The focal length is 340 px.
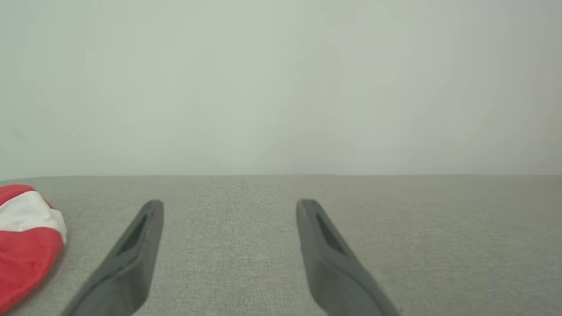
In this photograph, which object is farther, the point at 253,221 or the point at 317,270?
the point at 253,221

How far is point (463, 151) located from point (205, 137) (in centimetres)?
49.0

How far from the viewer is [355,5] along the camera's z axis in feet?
1.873

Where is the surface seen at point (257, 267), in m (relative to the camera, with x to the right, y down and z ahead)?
(-0.019, 0.091, 0.267)

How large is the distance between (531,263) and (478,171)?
0.441 meters

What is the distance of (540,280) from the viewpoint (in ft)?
0.955

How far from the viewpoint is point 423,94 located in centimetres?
64.2

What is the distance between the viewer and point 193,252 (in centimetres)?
27.7

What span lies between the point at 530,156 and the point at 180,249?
73.3cm

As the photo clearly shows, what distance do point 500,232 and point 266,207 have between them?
0.233 meters

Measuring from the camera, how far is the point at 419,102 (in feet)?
2.119

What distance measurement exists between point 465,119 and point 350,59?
0.826 ft

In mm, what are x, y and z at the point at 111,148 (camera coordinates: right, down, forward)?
(-301, -19, 562)

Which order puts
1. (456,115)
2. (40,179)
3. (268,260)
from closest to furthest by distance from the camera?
(268,260)
(40,179)
(456,115)

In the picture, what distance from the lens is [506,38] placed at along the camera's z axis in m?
0.637

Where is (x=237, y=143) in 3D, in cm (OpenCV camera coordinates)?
(-7.9, -2.6, 60.5)

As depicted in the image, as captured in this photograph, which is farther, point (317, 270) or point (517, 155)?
point (517, 155)

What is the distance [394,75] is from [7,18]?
0.630 metres

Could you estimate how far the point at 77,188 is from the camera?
38.1 centimetres

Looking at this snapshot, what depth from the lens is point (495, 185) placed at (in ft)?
1.583

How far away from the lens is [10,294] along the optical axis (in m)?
0.193

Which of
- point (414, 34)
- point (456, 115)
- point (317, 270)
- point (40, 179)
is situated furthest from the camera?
point (456, 115)

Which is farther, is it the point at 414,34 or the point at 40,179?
the point at 414,34
